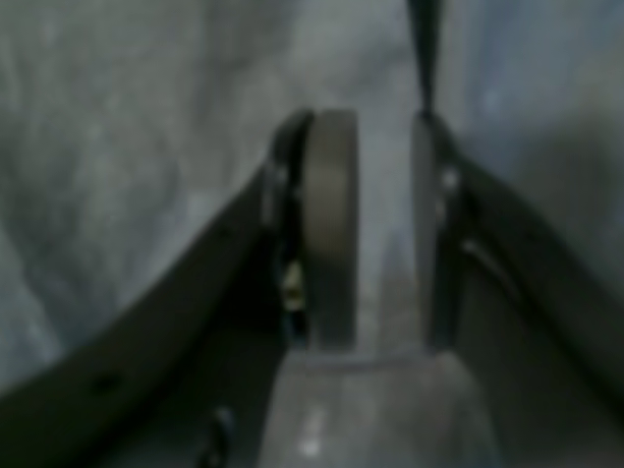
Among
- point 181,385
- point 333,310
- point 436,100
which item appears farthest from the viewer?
point 436,100

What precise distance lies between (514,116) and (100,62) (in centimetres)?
11.3

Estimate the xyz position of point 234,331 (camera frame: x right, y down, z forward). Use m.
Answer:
(-0.010, 0.012, 0.074)

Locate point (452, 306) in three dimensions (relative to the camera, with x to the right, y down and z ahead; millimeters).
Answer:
(23, 12, 91)

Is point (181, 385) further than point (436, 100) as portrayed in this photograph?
No

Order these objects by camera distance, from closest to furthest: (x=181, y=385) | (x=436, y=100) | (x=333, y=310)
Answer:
1. (x=181, y=385)
2. (x=333, y=310)
3. (x=436, y=100)

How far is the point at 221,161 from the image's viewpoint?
0.149 meters

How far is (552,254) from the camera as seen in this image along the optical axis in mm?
75

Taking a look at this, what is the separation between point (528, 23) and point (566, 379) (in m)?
0.108

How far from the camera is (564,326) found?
63mm

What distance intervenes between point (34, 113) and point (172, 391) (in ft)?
0.416

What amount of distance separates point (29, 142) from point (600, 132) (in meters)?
0.148

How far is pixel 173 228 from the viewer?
0.149 metres

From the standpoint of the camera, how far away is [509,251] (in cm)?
7.5

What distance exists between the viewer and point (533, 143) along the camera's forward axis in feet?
0.421

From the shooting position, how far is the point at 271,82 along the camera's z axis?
0.148m

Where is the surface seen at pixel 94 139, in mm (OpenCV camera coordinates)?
(-58, -26, 156)

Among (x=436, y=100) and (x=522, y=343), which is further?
(x=436, y=100)

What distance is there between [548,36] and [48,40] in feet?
0.455

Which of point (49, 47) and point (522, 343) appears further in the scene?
point (49, 47)

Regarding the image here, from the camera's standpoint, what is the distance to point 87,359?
65mm

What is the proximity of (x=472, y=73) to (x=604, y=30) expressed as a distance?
0.039 m

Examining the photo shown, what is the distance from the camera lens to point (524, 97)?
13.1 centimetres
